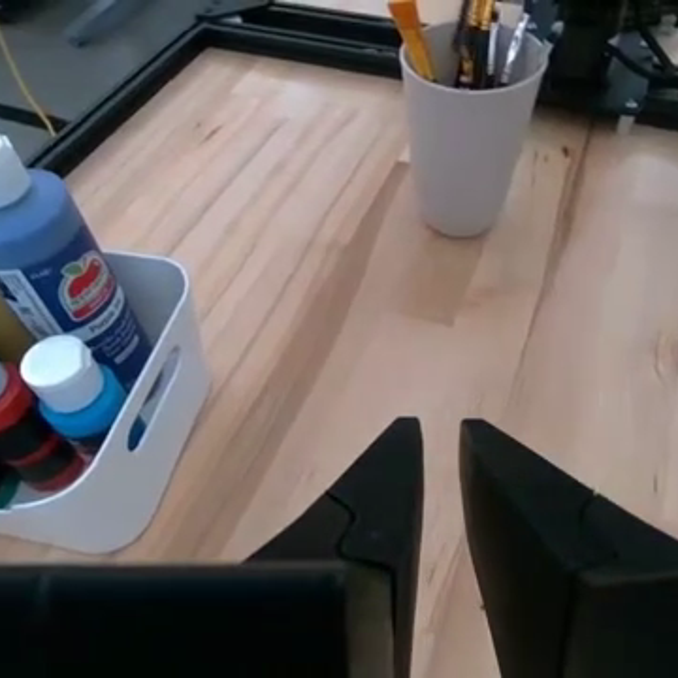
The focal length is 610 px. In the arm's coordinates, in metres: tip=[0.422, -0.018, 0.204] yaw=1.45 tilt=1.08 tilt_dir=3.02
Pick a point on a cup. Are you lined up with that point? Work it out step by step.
Cup: pixel (468, 123)
Going straight down, the gripper lands: below the picture
Gap right in the picture ~ 0.036 m
Gap up in the picture ~ 0.271 m
Picture right, in the arm's axes = (cos(yaw), sin(yaw)) = (cos(1.45), sin(1.45)) = (0.121, 0.993)
Picture up, in the arm's axes = (-sin(yaw), cos(yaw)) = (-0.993, 0.121)
Move = gap right * picture right + gap up * picture up = 0.036 * (0.121, 0.993) + 0.271 * (-0.993, 0.121) = (-0.265, 0.069) m
Goal = tip + move = (0.422, -0.018) + (-0.265, 0.069) = (0.157, 0.051) m
Distance to move = sqrt((-0.265)**2 + 0.069**2) = 0.274 m
Lined up (within 0.02 m)? 0.274 >= 0.02, so no
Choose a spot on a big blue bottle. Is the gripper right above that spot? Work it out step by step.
Big blue bottle: pixel (16, 223)
Going straight down, the gripper lands: below the picture
Gap right in the picture ~ -0.162 m
Gap up in the picture ~ 0.141 m
Picture right, in the arm's axes = (cos(yaw), sin(yaw)) = (cos(1.45), sin(1.45)) = (0.121, 0.993)
Picture up, in the arm's axes = (-sin(yaw), cos(yaw)) = (-0.993, 0.121)
Move = gap right * picture right + gap up * picture up = -0.162 * (0.121, 0.993) + 0.141 * (-0.993, 0.121) = (-0.160, -0.144) m
Goal = tip + move = (0.422, -0.018) + (-0.160, -0.144) = (0.262, -0.162) m
Distance to move = sqrt((-0.160)**2 + (-0.144)**2) = 0.215 m
Lined up (within 0.02 m)? 0.215 >= 0.02, so no
